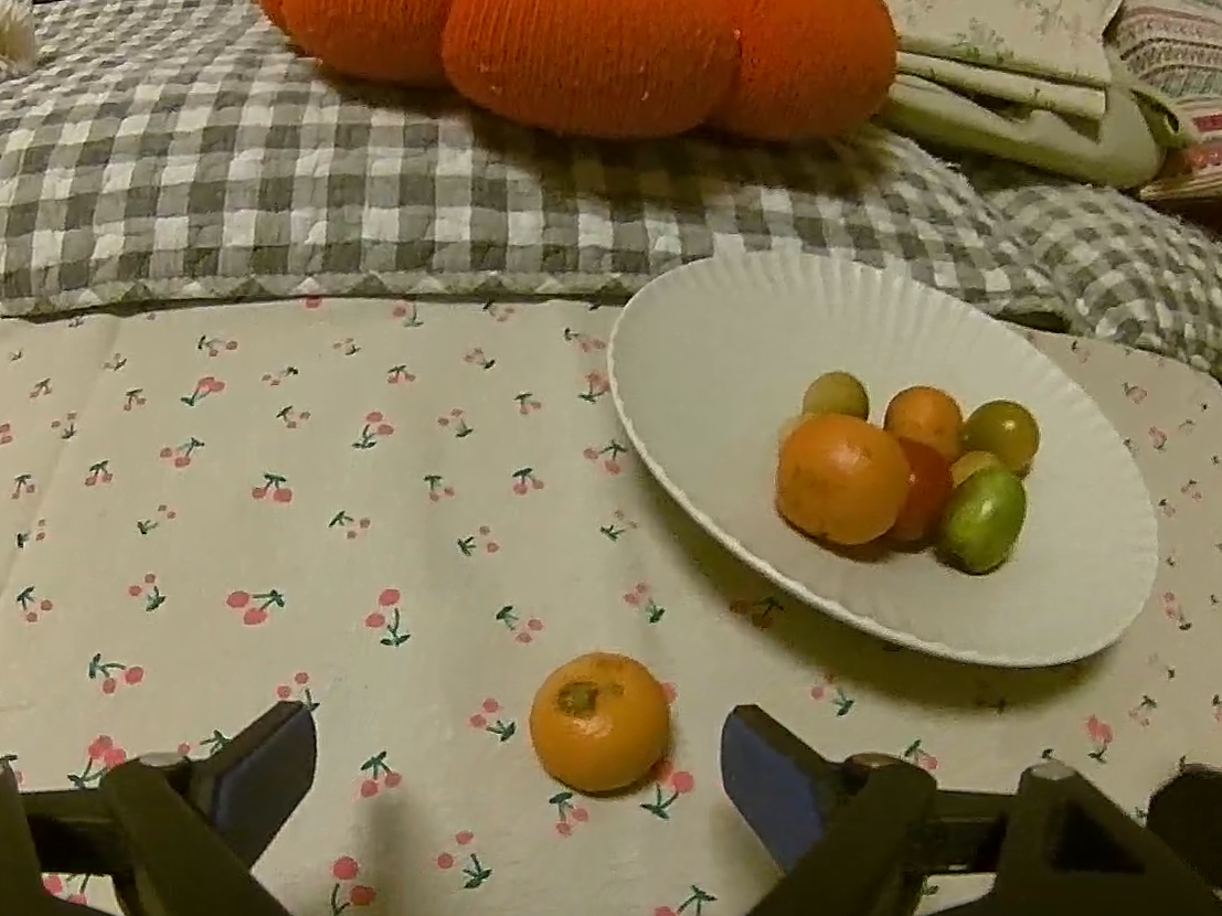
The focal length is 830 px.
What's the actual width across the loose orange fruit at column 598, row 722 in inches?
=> 1.4
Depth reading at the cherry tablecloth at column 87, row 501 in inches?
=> 10.1
